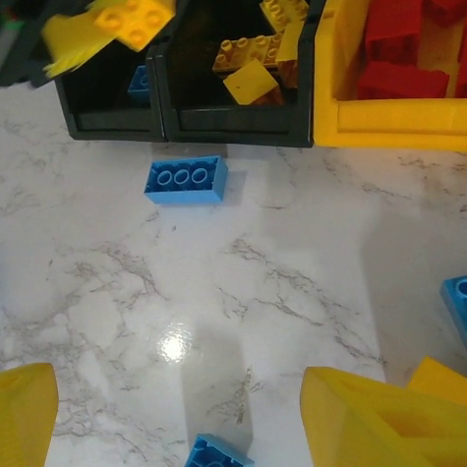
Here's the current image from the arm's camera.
Q: How much space is there between your fingertips and the yellow brick at column 252, row 81?
A: 263 mm
Q: teleop check: sideways distance from claw to the long blue lego at column 466, row 294?
A: 145 mm right
Q: how far till the fingertips are even with the blue brick at column 182, row 181
A: 238 mm
Q: Quick check: fingertips to the long blue lego at column 466, row 294, along the approach axis, how far?
A: 96 mm
Q: Is the robot's tool lined up with the blue brick at column 182, row 181, allowing 30 mm of error? (Y/N)
A: Y
